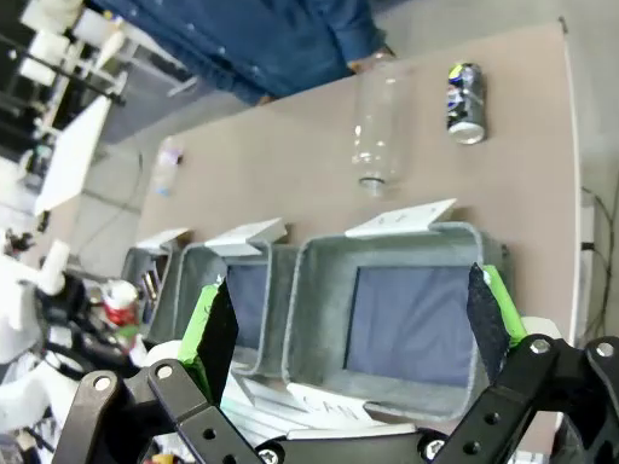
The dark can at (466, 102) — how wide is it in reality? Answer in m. 0.057 metres
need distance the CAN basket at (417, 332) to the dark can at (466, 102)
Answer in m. 0.330 metres
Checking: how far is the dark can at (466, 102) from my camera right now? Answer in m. 0.603 metres
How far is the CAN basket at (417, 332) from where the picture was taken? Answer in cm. 57.2 centimetres
